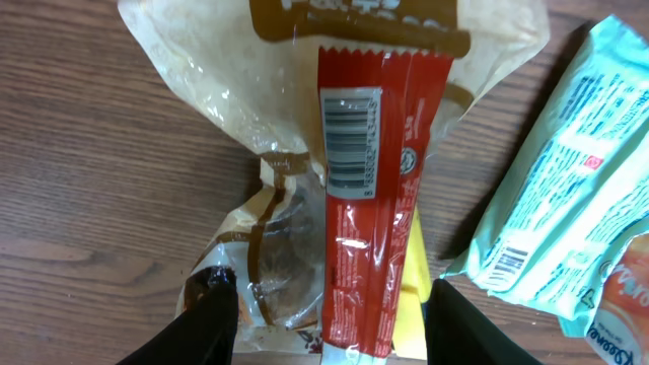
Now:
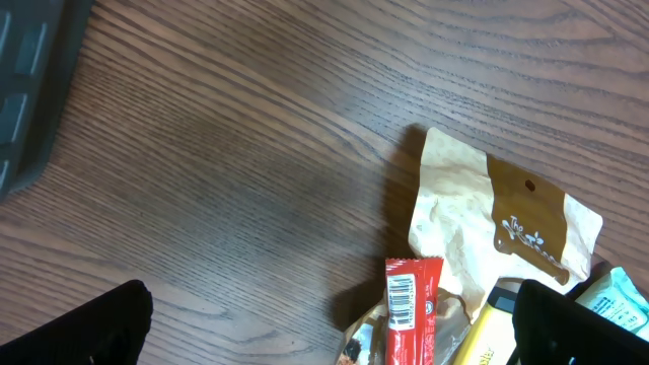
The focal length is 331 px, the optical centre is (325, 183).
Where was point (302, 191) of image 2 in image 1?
[86, 73]
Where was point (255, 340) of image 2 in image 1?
[140, 278]
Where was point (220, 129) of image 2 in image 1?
out of view
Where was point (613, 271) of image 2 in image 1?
[595, 29]
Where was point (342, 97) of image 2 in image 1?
out of view
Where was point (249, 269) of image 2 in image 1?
[88, 196]
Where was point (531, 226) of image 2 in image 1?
out of view
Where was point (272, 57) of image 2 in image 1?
out of view
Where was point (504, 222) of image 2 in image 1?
out of view
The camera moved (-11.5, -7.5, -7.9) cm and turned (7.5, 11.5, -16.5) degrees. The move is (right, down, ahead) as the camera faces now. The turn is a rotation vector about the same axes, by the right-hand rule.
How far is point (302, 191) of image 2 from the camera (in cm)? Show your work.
Same point in image 1: (86, 73)
Lens distortion: small
Without the rotation = (86, 73) rotated by (-7.5, -11.5, 16.5) degrees = (28, 24)
Disparity in x = 28 − 302 = -274 px
Pixels from centre = 28 − 325 = -297 px
Depth = (focal length × move right − pixels from centre × move ahead) / disparity = (331 × (-11.5) − (-297) × (-7.9)) / (-274) = (-3806.5 − 2346.3) / (-274) = -6152.8 / (-274) = 22.5 cm
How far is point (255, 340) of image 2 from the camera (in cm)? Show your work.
Same point in image 1: (140, 278)
Lens distortion: small
Without the rotation = (140, 278) rotated by (-7.5, -11.5, 16.5) degrees = (-2, 266)
Disparity in x = -2 − 255 = -257 px
Pixels from centre = -2 − 325 = -327 px
Depth = (focal length × move right − pixels from centre × move ahead) / disparity = (331 × (-11.5) − (-327) × (-7.9)) / (-257) = (-3806.5 − 2583.3) / (-257) = -6389.8 / (-257) = 24.9 cm
